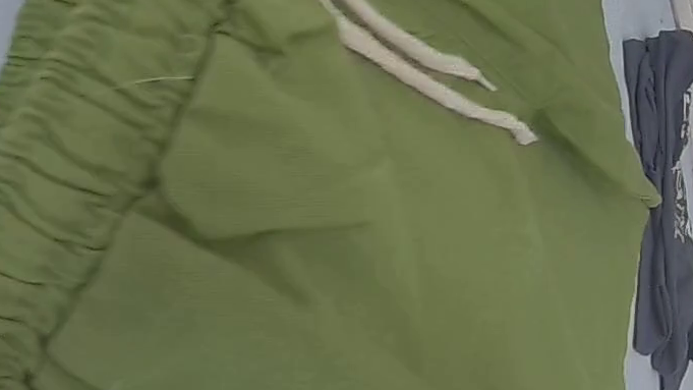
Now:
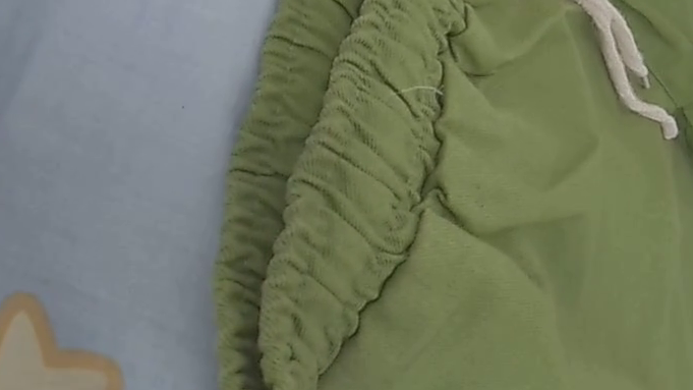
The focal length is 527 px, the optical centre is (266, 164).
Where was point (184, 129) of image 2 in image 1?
out of view
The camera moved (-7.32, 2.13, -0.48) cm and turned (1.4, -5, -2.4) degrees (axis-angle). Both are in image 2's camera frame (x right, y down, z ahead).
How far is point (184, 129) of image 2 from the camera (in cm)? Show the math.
Match in image 1: out of view, so can't triangulate
Depth by eye ~ 10.3 cm
